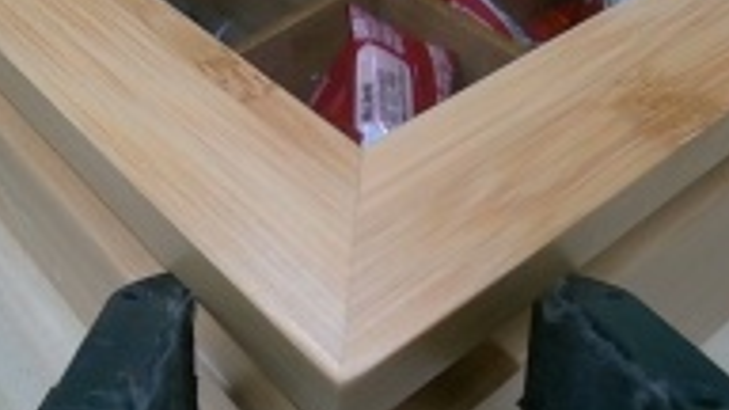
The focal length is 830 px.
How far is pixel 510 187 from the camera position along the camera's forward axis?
0.09 metres

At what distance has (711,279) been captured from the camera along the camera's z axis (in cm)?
15.9

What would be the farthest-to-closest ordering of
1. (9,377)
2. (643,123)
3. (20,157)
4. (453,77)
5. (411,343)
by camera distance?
(9,377) > (453,77) > (20,157) > (643,123) > (411,343)

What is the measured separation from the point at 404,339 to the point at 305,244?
1.5 cm

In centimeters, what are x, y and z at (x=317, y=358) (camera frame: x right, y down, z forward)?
(-0.4, 1.4, 7.5)

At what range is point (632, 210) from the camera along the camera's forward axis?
0.10 meters

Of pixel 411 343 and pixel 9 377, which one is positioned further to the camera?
pixel 9 377

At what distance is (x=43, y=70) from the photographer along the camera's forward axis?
0.10 metres

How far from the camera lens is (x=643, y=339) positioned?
0.08 meters

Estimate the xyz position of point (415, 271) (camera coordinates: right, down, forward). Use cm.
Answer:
(0.5, 0.7, 8.2)

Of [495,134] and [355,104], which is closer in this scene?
[495,134]

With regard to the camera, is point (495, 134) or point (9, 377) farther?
point (9, 377)

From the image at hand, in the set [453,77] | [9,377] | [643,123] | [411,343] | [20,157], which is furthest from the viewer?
[9,377]

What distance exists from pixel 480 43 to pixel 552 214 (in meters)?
0.08

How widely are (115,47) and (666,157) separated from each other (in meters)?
0.07

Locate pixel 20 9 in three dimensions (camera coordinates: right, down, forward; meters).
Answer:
(-0.048, -0.027, 0.114)

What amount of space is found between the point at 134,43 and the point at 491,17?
87 millimetres

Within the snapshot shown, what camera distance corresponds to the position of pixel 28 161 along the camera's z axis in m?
0.12

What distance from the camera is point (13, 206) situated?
194 mm

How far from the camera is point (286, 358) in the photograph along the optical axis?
3.16 inches

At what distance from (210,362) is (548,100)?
0.05 metres

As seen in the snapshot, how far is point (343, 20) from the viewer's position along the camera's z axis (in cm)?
16.8
